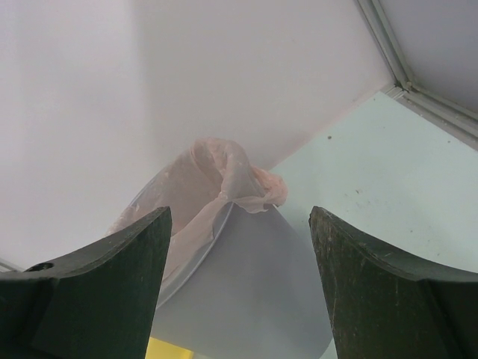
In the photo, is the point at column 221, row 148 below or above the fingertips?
above
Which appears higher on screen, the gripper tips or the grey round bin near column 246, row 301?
the gripper tips
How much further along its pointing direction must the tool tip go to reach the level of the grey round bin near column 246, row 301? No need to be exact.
around 0.01 meters
